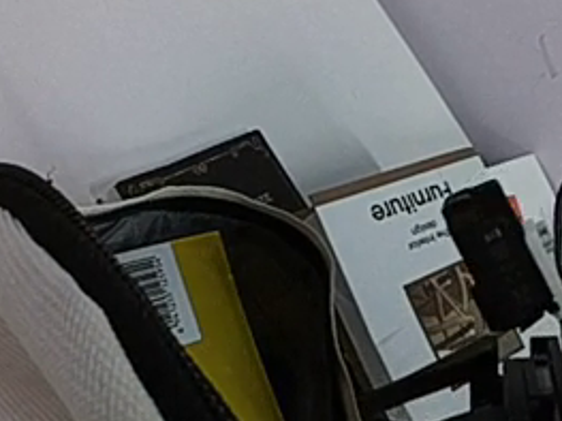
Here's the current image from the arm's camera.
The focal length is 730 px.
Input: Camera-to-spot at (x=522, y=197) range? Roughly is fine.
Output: Maybe 67 cm.
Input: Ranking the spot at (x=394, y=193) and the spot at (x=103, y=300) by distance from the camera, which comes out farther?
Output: I'd go with the spot at (x=394, y=193).
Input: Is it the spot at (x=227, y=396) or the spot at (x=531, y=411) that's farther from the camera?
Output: The spot at (x=227, y=396) sits farther back.
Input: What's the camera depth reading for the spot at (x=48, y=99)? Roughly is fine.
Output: Estimated at 42 cm.
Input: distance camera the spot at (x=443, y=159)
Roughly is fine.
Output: Looks like 51 cm.
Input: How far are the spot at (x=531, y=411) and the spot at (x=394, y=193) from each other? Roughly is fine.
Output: They're about 25 cm apart.
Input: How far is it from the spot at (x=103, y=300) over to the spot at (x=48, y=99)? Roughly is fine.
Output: 35 cm or so.
